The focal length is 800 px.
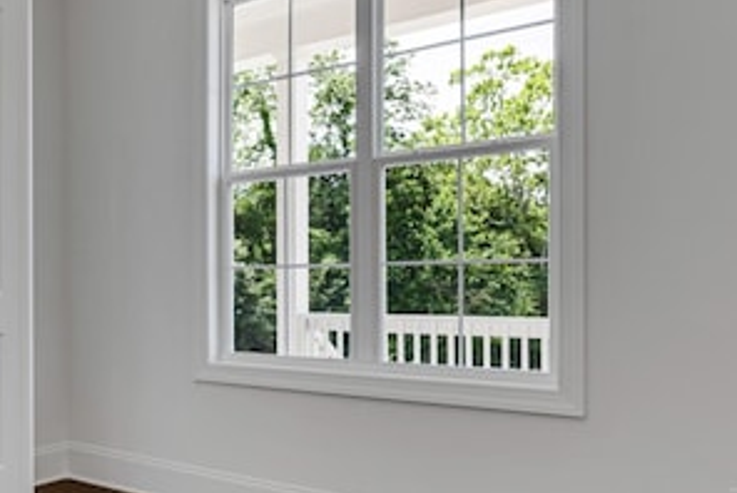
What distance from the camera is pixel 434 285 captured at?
313 cm

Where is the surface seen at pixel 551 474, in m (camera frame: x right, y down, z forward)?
(0.60, 0.78, 2.78)

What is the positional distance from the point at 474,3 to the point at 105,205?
1.99 metres

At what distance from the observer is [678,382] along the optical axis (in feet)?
8.62

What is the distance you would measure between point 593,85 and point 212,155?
166cm

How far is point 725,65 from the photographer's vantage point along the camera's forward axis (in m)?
2.62

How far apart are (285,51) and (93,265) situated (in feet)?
4.77

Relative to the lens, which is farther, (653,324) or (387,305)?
(387,305)

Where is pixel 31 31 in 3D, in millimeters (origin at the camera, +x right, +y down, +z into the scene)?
(-1581, -1009, 3600)

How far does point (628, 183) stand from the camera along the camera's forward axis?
8.99 ft

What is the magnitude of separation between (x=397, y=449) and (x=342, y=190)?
1.09 metres

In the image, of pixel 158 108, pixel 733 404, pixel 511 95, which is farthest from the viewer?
pixel 158 108

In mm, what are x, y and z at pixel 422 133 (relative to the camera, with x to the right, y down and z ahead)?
(187, -432, 3229)

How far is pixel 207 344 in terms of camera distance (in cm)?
358

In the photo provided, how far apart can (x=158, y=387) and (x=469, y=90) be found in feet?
6.40

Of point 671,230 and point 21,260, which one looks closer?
point 671,230

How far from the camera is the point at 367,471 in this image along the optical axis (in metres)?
3.12

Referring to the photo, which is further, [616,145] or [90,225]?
[90,225]

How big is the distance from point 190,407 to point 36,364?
3.02 ft

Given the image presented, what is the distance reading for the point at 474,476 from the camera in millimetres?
2900

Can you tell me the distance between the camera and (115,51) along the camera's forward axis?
12.9 feet

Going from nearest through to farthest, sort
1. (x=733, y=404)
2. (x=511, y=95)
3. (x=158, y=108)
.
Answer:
(x=733, y=404) < (x=511, y=95) < (x=158, y=108)

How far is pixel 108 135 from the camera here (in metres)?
3.93
